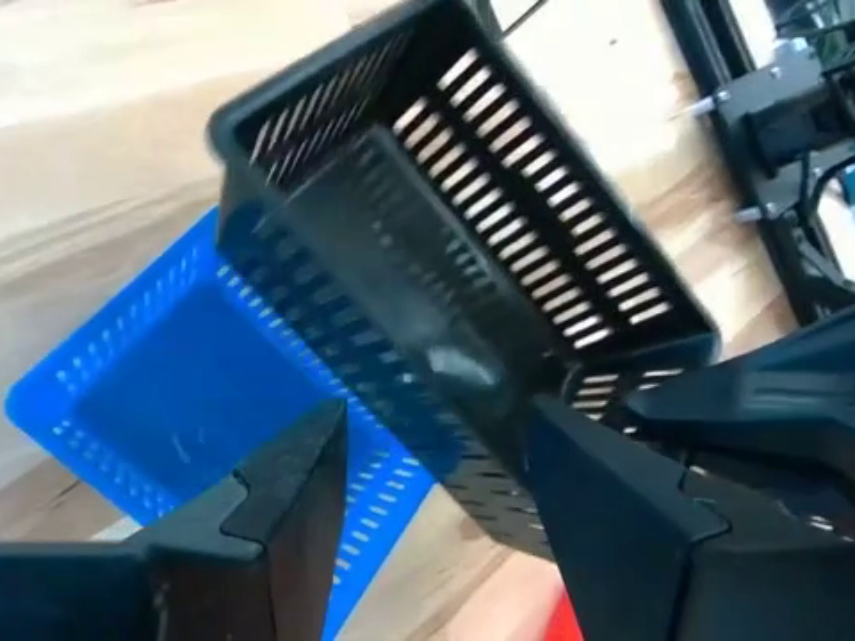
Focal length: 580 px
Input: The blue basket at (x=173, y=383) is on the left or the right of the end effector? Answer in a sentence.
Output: From the hand's current position, the blue basket at (x=173, y=383) is to the left.
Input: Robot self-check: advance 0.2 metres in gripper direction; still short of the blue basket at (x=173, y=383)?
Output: no
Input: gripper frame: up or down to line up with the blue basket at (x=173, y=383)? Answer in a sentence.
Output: In the gripper's frame, pointing straight at the blue basket at (x=173, y=383) requires the gripper to move down.
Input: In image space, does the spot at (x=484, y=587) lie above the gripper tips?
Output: No.
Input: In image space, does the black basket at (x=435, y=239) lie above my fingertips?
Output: Yes.
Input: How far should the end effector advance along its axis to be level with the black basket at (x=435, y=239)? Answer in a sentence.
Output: Only counting the approach direction, the black basket at (x=435, y=239) is forward of the fingertip plane by 5.4 inches.
